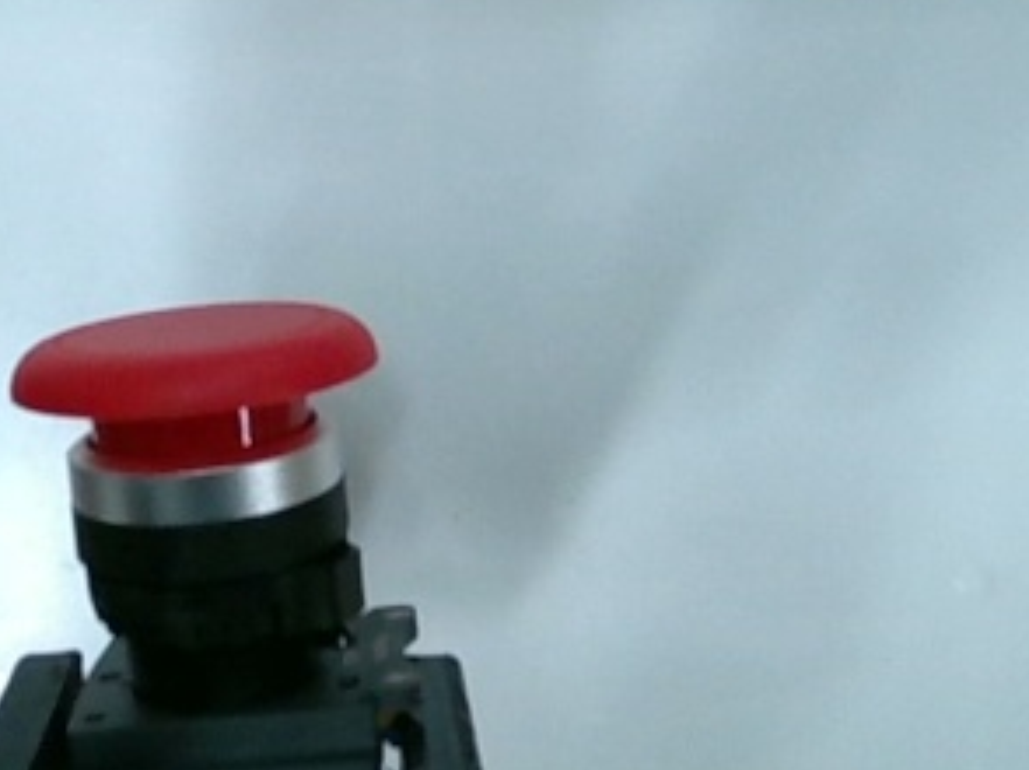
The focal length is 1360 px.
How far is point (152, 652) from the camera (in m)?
0.147
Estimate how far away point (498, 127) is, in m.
0.197
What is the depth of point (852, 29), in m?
0.189
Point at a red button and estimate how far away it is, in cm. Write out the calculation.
Position in the image: (183, 386)
Opposite edges: (28, 408), (372, 365)
Size in pixels = √((372 - 28)² + (408 - 365)²) = 347 px
Real size ≈ 3.8 cm
Distance from the camera = focal length × real size / size in pixels = 1360 × 3.8 / 347 = 14.9 cm
